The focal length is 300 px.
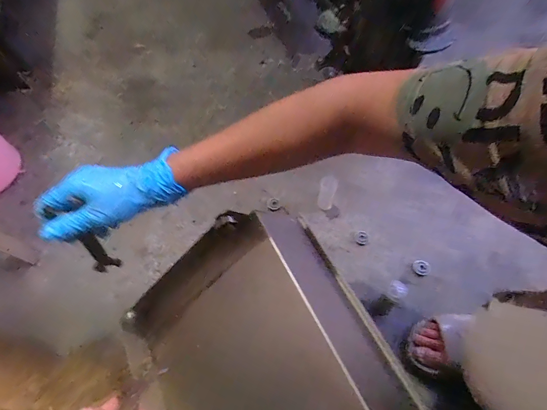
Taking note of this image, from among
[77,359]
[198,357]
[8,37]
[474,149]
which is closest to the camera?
[474,149]

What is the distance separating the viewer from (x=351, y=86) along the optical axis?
0.29m

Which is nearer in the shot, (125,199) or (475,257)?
(125,199)

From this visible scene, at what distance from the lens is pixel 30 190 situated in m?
0.79

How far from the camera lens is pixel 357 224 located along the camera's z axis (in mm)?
723

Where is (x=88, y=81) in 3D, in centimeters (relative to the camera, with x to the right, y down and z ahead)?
(-68.3, -45.7, 112.4)

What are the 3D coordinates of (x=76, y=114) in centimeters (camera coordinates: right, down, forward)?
(-63.9, -29.2, 98.7)

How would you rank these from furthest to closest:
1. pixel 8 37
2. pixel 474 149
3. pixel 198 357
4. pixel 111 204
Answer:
1. pixel 8 37
2. pixel 198 357
3. pixel 111 204
4. pixel 474 149

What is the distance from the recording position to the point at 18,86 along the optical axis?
986 millimetres

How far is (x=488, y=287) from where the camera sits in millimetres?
650

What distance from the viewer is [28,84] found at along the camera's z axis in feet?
3.31

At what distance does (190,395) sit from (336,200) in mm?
505

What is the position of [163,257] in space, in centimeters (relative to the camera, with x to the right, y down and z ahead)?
(-25.6, 12.3, 70.8)

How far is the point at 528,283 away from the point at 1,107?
1.48m

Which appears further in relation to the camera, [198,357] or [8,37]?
[8,37]

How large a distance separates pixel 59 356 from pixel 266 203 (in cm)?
53.6

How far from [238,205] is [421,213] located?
436 millimetres

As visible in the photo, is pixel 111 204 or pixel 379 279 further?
pixel 379 279

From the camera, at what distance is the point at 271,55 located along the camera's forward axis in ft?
3.24

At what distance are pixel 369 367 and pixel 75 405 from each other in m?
0.47

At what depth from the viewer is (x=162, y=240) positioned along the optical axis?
72.2cm

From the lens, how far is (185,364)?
46.2 centimetres

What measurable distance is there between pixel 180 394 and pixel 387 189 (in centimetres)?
59.7
